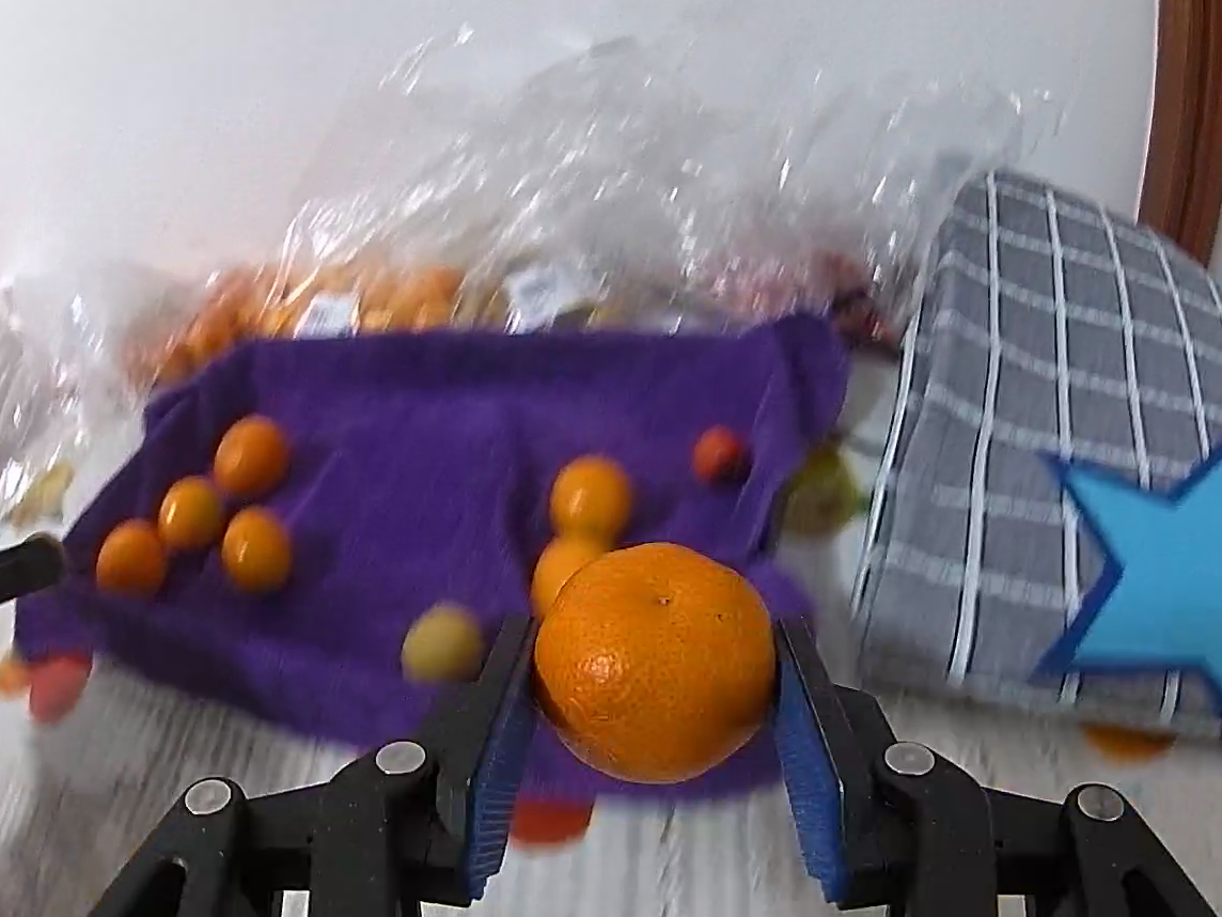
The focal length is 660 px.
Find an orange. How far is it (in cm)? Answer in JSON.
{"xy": [656, 666], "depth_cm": 9.6}
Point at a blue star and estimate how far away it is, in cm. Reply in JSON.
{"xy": [1190, 589], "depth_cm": 18.3}
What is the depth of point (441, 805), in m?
0.070
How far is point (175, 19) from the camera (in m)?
0.344
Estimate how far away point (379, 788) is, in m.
0.069
